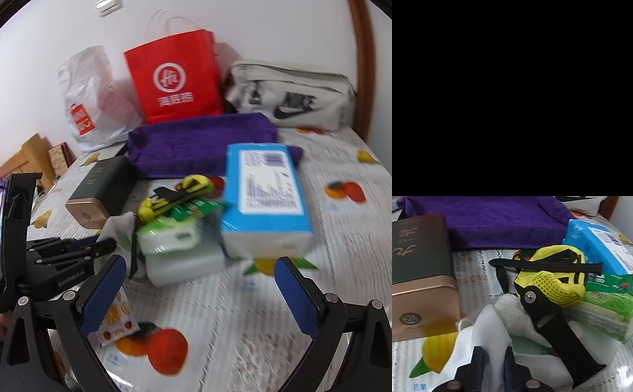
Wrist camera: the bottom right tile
Relative to the camera, the white cloth at 492,326 sits at a depth of 0.119 m.
The real-world distance between the white cloth at 492,326 and the spot at pixel 489,344 is approximately 0.014 m.
When the spot at pixel 404,258 and the spot at pixel 548,296 are compared by distance to the camera, the closer is the spot at pixel 404,258.
By my estimate, the spot at pixel 489,344 is 0.111 m from the camera.
The depth at the spot at pixel 443,249 is 0.125 m.
Going straight from the spot at pixel 611,258 to the spot at pixel 404,258 covers 0.222 m.
